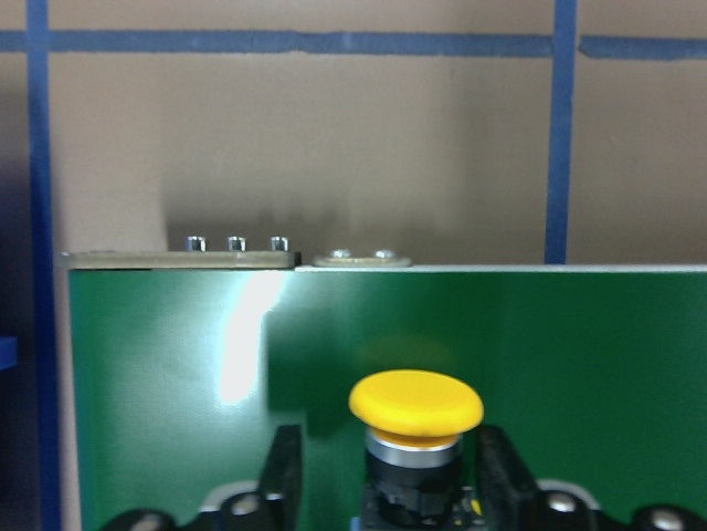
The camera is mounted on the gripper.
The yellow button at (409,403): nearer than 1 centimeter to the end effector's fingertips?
no
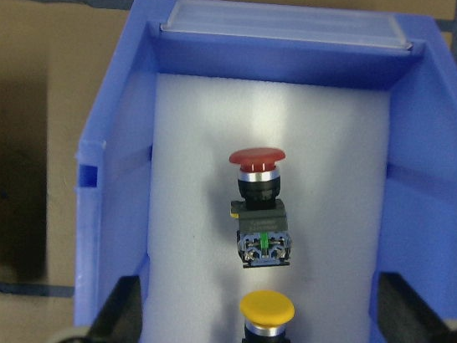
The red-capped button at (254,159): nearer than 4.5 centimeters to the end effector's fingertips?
no
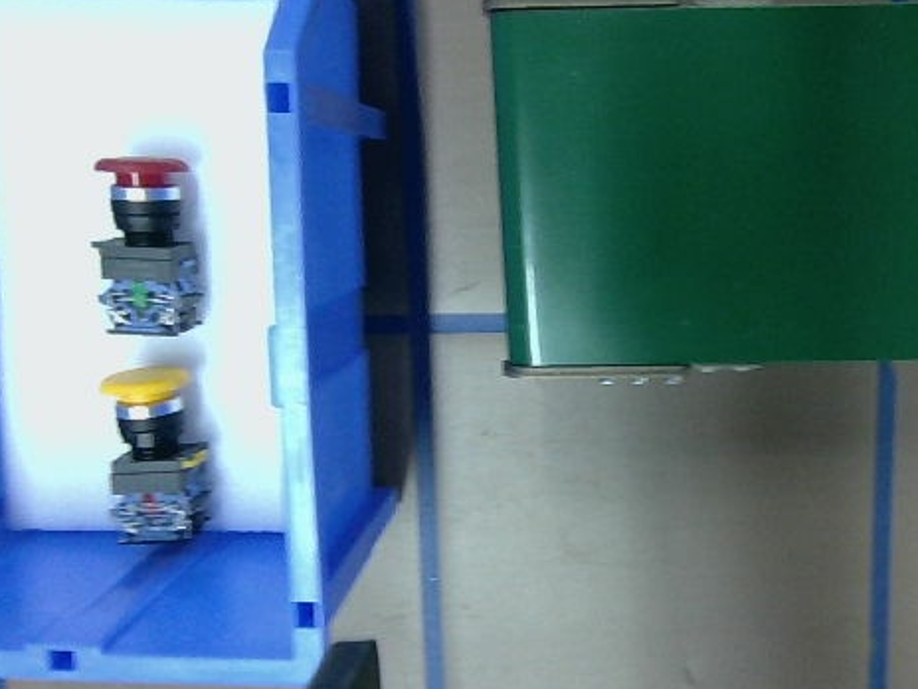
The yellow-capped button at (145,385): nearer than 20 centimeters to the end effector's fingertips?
no
